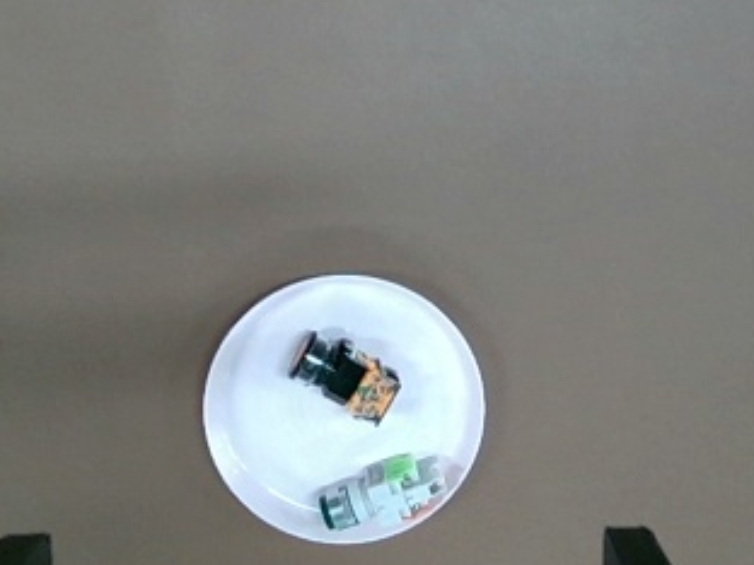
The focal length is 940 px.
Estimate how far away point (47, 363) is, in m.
0.62
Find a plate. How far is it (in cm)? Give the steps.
Position in the image: (279, 440)
Opposite edges: (204, 410), (484, 410)
Span in pixels = 484 - 204 = 280 px
Real span ≈ 18.6 cm
Depth = focal length × real span / span in pixels = 940 × 18.6 / 280 = 62.4 cm
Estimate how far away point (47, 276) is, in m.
0.61
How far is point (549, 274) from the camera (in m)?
0.63
